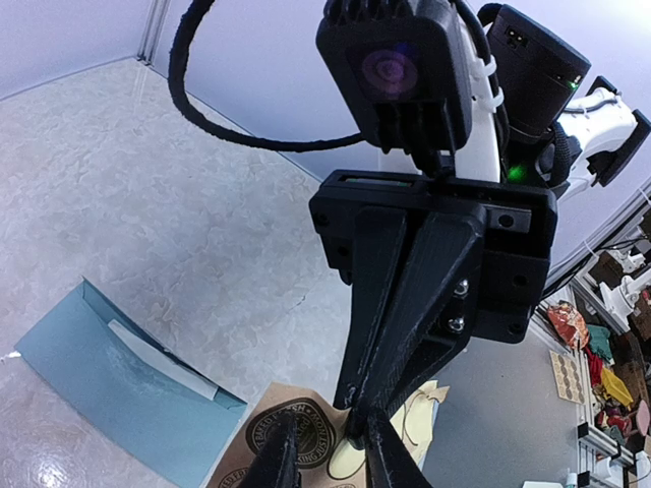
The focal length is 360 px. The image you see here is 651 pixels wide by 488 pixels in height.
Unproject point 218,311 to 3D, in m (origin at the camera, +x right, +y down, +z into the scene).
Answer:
(-0.122, 0.076, 0.390)

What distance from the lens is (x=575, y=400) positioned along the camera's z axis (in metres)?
0.584

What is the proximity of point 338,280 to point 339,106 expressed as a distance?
32.9 centimetres

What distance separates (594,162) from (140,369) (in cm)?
54.3

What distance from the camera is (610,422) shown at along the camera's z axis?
1.600 metres

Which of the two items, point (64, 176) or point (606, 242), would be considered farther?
point (606, 242)

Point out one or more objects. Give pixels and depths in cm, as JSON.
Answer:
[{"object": "white letter", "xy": [163, 359], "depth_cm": 31.7}, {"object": "sticker sheet", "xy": [317, 434], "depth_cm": 9.3}, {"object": "teal envelope", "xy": [102, 391], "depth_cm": 26.8}, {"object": "table", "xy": [519, 417], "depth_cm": 48.7}]

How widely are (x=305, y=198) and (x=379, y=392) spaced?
0.518m

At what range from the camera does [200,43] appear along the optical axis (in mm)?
657

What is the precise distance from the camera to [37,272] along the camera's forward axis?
299 mm

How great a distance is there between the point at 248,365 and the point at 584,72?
382 millimetres

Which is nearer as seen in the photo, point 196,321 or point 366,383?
point 366,383

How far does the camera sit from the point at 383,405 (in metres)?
0.099

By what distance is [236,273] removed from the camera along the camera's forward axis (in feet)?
1.424

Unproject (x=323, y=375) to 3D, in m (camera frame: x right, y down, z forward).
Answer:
(-0.003, 0.152, 0.399)

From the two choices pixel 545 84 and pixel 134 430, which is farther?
pixel 134 430

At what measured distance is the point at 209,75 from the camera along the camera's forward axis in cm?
69.3

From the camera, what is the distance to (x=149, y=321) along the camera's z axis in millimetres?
340
